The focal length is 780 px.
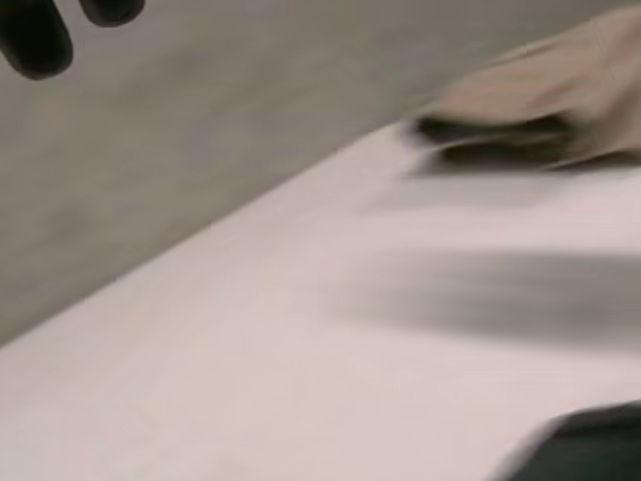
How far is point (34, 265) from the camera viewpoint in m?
0.717

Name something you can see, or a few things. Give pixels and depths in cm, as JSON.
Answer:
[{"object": "beige garment", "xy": [574, 95], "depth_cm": 56.0}]

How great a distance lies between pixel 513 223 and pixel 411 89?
1.781 ft

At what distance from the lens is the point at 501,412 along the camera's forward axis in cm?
33.0

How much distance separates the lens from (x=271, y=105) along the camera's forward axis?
886 mm

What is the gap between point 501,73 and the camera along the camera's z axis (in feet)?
2.164

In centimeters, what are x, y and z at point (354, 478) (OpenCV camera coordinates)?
(1.4, 10.1, 32.6)

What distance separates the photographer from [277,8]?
2.908 ft

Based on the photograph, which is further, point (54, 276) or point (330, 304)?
point (54, 276)

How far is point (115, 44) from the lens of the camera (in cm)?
76.2

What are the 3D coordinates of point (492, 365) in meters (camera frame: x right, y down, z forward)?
(0.082, 0.060, 0.368)

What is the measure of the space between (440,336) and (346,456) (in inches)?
3.91

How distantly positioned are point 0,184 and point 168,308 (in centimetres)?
21.1

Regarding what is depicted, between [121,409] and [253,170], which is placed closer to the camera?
[121,409]

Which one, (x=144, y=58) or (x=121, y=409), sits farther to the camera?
(x=144, y=58)

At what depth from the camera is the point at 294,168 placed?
2.980 feet

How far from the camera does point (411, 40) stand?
3.372ft

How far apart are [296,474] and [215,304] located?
25.6 cm
